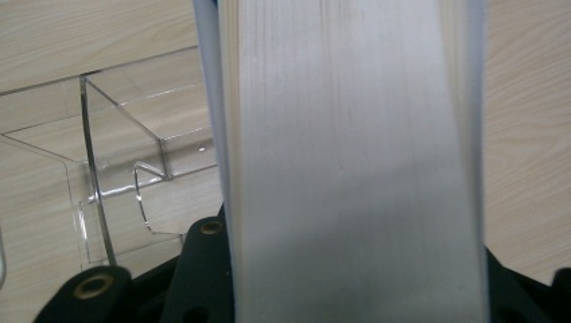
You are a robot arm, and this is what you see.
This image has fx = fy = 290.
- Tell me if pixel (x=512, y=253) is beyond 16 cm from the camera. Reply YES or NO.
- YES
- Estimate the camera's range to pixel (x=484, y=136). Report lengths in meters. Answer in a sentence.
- The estimated depth of pixel (x=484, y=136) from the camera is 0.312 m.
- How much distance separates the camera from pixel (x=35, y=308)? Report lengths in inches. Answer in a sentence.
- The distance between the lens and pixel (x=35, y=308) is 10.0 in.
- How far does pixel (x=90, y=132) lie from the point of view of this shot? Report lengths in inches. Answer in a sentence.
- Pixel (x=90, y=132) sits 6.5 in from the camera.
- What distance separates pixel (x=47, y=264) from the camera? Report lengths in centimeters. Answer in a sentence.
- Pixel (x=47, y=264) lies at roughly 26.2 cm from the camera.
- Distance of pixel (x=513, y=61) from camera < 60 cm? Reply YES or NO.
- YES
